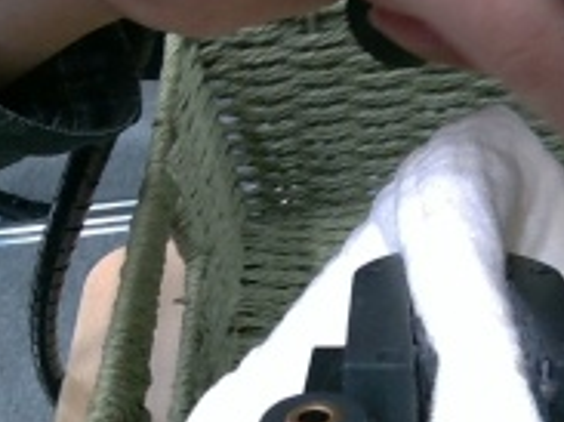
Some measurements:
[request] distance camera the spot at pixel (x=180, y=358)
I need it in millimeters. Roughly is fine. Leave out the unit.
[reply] 234
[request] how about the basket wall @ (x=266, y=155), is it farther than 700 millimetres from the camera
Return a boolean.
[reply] false
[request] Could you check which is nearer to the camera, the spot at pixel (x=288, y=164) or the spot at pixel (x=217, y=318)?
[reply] spot at pixel (x=217, y=318)
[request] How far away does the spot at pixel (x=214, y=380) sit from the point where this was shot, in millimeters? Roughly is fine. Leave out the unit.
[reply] 260
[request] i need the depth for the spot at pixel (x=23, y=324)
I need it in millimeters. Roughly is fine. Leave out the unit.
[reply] 1220
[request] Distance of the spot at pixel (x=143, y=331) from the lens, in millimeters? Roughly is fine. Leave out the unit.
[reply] 194
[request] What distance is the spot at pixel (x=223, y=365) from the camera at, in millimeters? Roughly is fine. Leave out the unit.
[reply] 278
